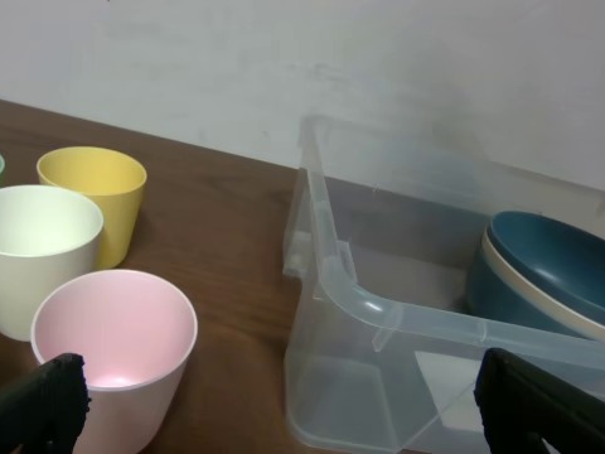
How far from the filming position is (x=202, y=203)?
46.6cm

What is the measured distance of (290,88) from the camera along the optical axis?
0.556m

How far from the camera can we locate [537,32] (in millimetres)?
538

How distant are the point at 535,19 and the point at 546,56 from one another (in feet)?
0.171

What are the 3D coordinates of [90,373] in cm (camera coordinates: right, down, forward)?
(-13.0, 9.0, 24.0)

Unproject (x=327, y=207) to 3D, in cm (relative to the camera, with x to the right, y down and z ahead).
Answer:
(1.4, -1.2, 24.6)

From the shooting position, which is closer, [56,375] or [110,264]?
[56,375]

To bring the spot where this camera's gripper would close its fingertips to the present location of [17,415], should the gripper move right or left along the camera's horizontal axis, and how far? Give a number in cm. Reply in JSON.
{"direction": "left", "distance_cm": 4.2}

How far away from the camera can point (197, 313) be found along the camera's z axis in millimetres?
327

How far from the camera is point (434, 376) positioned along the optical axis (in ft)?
0.710

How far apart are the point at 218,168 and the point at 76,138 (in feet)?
0.611

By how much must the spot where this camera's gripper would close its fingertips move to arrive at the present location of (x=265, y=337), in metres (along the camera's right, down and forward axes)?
(-0.023, 0.055, 0.234)

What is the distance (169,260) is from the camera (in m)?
0.369

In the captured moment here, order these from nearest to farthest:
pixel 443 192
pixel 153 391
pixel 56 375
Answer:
1. pixel 56 375
2. pixel 153 391
3. pixel 443 192

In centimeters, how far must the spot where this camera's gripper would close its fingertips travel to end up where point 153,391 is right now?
11.3

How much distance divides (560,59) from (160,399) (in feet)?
2.048

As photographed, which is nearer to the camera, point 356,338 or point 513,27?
point 356,338

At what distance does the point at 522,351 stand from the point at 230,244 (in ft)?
0.951

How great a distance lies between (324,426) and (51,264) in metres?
0.190

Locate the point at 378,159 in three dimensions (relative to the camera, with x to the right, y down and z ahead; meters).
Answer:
(0.076, -0.068, 0.421)

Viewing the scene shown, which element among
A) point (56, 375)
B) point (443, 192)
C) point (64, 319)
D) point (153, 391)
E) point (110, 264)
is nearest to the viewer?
point (56, 375)

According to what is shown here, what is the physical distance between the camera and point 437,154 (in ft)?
1.391

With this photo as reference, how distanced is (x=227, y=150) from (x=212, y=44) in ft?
0.480

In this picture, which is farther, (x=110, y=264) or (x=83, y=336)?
(x=110, y=264)

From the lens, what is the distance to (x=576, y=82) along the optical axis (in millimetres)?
576

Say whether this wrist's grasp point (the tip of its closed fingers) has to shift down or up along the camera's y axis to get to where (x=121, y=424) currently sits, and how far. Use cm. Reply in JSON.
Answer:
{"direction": "down", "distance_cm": 6.0}

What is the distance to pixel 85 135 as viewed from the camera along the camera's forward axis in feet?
1.704
